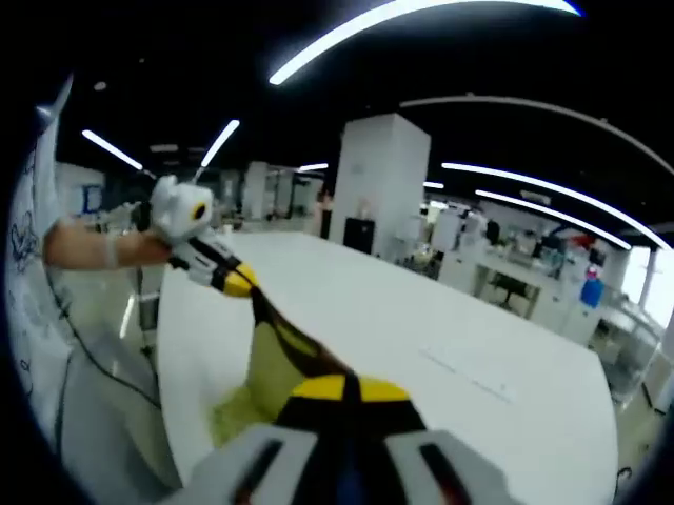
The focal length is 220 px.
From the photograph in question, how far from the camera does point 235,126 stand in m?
3.22

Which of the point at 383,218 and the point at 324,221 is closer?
the point at 383,218

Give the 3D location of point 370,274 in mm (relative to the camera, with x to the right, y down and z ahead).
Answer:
(112, 11, 1085)

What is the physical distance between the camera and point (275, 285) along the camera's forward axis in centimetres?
78.2

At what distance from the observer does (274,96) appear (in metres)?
2.50

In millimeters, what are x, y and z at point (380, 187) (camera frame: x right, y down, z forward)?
(443, -1118, 2766)

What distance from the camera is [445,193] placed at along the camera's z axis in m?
5.76

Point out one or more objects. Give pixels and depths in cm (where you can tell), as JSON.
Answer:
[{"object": "table", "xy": [421, 316], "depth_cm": 71.8}, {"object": "garment", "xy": [275, 364]}]

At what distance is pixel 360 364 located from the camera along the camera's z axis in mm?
456

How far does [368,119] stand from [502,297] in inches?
139.04

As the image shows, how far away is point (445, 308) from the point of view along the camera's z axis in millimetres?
801

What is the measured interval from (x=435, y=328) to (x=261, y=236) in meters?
1.43

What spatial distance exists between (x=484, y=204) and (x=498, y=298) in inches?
149.53

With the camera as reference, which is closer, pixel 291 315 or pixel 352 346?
pixel 352 346

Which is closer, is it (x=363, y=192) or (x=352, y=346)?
(x=352, y=346)

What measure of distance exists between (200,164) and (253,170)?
5.439 ft

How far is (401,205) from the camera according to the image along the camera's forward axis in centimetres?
301.1

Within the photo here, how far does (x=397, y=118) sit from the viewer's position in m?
2.45
